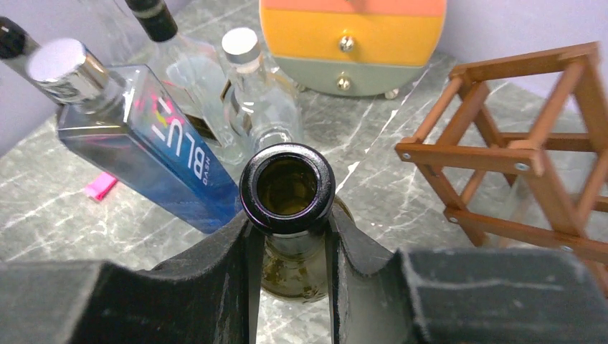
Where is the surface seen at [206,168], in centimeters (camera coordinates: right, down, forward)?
(-10.5, -0.3, 31.4)

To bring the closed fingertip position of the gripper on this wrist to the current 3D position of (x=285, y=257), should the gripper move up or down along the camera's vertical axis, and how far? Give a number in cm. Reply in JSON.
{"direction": "down", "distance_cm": 2.2}

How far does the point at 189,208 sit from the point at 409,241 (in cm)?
28.6

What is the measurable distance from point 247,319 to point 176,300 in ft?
0.197

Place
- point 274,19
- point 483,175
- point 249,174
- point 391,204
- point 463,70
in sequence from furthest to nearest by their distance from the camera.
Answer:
1. point 391,204
2. point 274,19
3. point 483,175
4. point 463,70
5. point 249,174

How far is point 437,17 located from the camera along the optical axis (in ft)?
1.186

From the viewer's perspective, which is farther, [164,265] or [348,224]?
[348,224]

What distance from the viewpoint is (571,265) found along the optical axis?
3.3 centimetres

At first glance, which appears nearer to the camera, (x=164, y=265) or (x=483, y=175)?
(x=164, y=265)

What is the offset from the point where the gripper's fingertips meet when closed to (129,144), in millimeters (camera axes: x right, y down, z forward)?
(-118, -37, 63)

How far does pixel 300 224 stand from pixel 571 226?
0.270m

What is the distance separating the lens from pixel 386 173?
0.469 meters

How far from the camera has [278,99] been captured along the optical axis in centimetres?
35.5

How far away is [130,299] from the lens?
4.3 cm

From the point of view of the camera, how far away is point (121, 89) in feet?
0.675

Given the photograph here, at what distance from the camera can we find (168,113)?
244 mm

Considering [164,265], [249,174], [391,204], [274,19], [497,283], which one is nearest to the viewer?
[497,283]

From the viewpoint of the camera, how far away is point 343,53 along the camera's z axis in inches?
16.72

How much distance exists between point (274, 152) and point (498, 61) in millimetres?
304

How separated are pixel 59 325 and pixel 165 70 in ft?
1.085

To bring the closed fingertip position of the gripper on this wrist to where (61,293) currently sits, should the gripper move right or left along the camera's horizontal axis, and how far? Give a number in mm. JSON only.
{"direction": "left", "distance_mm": 20}

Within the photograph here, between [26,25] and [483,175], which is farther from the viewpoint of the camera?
[26,25]

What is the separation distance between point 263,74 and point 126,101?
0.146m

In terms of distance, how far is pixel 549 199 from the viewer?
0.797ft

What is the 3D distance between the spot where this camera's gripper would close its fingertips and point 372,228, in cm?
30.8

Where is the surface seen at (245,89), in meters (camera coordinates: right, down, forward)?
(-0.068, -0.085, 0.329)

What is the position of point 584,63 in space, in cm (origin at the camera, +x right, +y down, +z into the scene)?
(22.3, -8.7, 25.0)
